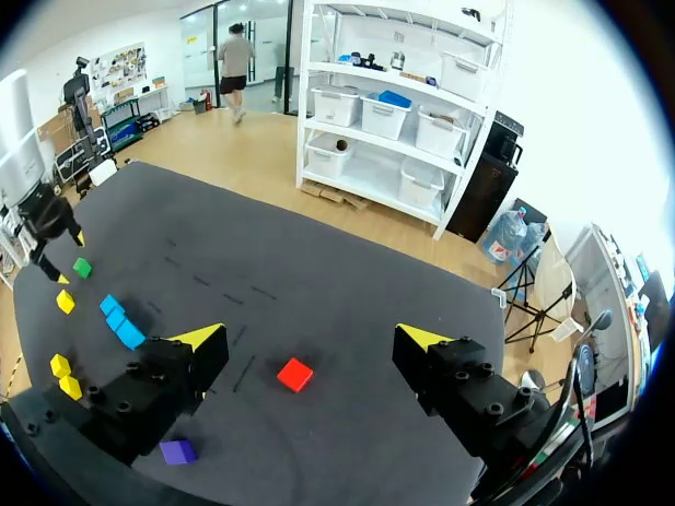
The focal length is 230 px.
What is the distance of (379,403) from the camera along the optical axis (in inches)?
9.57

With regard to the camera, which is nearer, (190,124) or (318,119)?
(318,119)

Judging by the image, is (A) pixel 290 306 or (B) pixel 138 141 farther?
(B) pixel 138 141

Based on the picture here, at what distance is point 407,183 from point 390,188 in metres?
0.205

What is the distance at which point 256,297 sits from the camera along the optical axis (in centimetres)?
32.0

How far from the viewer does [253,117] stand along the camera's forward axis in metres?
2.747

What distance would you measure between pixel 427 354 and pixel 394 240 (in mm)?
1451

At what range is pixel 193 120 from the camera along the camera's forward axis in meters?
2.666

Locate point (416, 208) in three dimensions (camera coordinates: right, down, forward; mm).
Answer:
(550, -307, 1524)

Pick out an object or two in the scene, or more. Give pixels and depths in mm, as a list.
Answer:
- red cube (295,375): 230 mm

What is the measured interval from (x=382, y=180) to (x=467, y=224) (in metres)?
0.731

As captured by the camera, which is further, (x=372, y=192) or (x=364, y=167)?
(x=364, y=167)

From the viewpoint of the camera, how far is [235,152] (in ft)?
6.634

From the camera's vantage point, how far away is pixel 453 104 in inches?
48.96

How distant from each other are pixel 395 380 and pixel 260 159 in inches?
84.95

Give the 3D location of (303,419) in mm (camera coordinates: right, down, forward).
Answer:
(-36, 198, 220)

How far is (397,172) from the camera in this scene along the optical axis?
1794 millimetres

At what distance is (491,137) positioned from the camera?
3.879 ft
